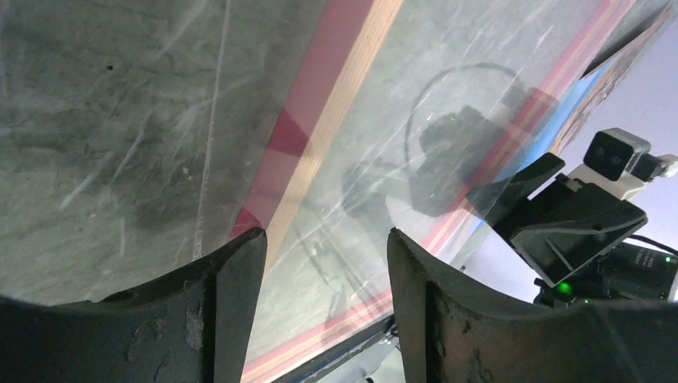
What's the distance between the point at <278, 136> and the point at <68, 219>? (in centimeters) Tell me briefly.
Answer: Estimated: 8.1 centimeters.
Depth of the point at <278, 136> from the viewer? (in centimeters) Tell me briefly.
Answer: Maybe 15.0 centimeters.
Quick one: depth of the point at <139, 296>? (in centimeters) Answer in a sentence.
Answer: The point at <139, 296> sits about 7.4 centimeters away.
